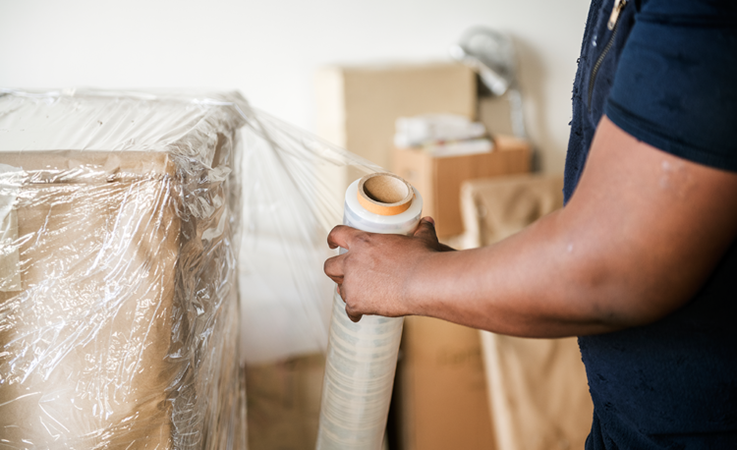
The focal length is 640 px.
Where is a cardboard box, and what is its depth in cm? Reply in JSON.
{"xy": [382, 102], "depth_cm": 166.5}
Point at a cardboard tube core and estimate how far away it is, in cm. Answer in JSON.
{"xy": [384, 194], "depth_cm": 65.7}
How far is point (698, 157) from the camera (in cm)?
46.8
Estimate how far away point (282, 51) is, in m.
1.680
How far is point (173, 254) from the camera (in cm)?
60.9
